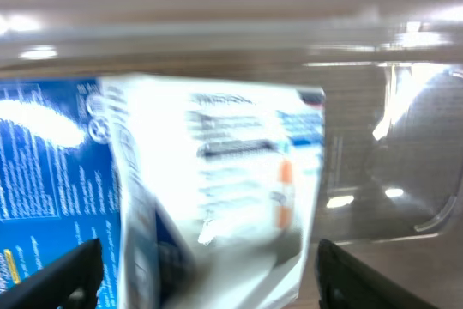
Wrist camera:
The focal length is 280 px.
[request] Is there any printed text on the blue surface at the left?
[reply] Yes, there is white print on the blue surface.
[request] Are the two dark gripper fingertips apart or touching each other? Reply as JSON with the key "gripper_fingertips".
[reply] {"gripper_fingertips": "apart"}
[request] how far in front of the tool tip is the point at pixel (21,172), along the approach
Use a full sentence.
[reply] Moving straight along its axis, the tool tip reaches the level of the point at pixel (21,172) after 28 millimetres.
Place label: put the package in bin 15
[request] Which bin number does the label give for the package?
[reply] The label gives bin 15.
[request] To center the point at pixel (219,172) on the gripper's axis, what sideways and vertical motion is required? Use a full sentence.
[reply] The in-plane displacement between the gripper axis and the point at pixel (219,172) amounts to 4 millimetres to the right and 18 millimetres up.
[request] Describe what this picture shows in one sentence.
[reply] A blurry close-up shows a blue and white printed package next to clear, shiny plastic, with two dark gripper fingertips at the bottom edge.
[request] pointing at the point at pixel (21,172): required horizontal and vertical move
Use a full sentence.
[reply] Pointing the fingers straight at the point at pixel (21,172) calls for a shift of 77 millimetres to the left and 16 millimetres up.
